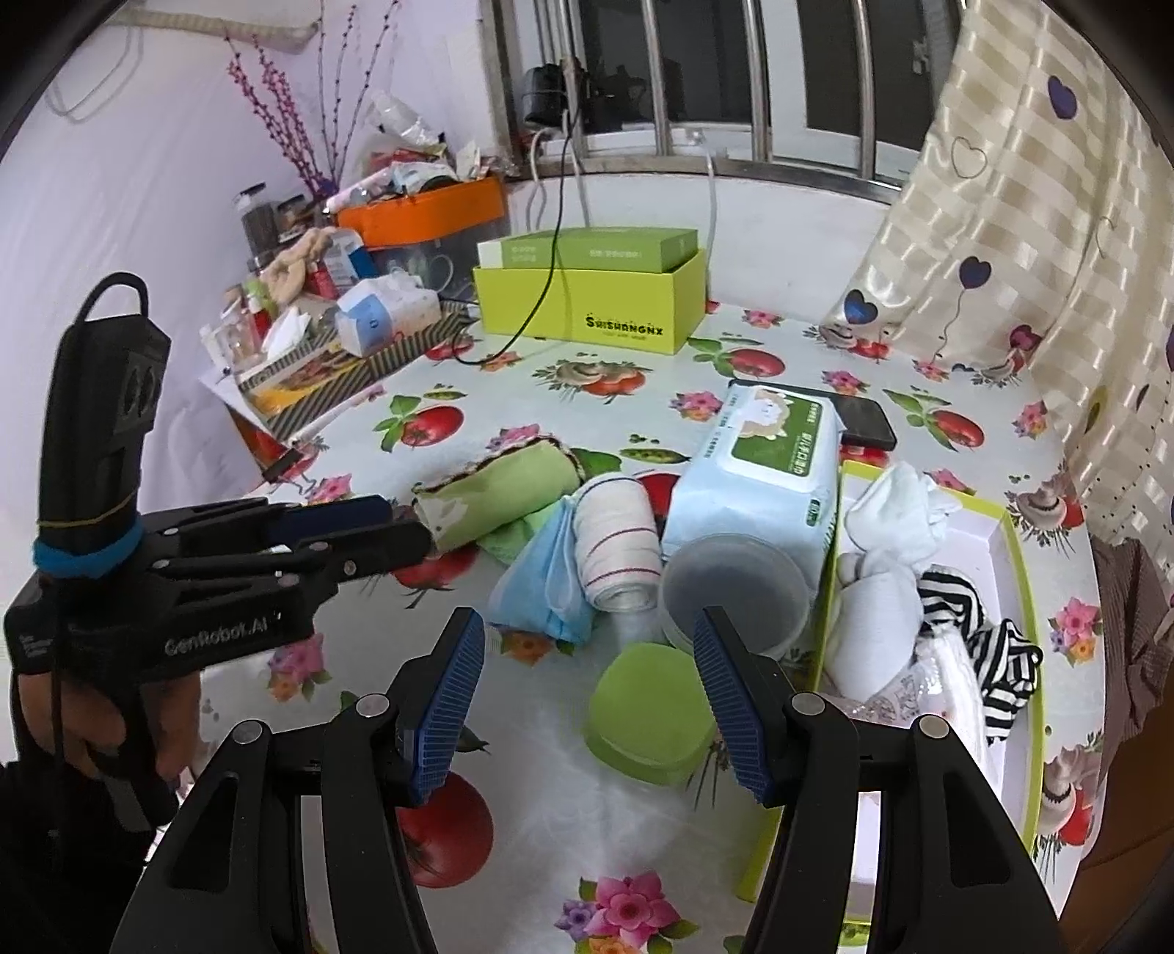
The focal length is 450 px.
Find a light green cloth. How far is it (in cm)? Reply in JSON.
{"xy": [511, 485], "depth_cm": 30.2}
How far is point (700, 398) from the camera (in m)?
0.414
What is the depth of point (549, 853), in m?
0.162
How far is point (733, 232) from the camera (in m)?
0.508
